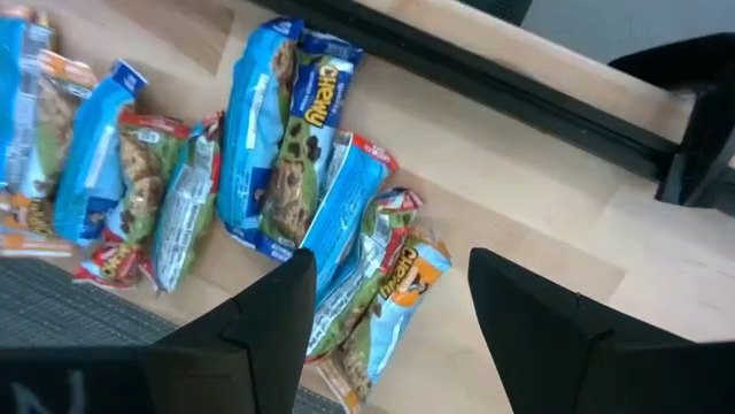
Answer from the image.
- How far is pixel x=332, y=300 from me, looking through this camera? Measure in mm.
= 228
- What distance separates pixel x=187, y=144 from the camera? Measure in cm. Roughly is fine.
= 22
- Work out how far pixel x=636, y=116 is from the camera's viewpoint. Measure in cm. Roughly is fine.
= 20
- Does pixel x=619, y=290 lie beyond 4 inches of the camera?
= Yes
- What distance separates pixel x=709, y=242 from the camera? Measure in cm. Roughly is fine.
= 21
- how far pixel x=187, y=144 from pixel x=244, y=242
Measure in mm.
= 66
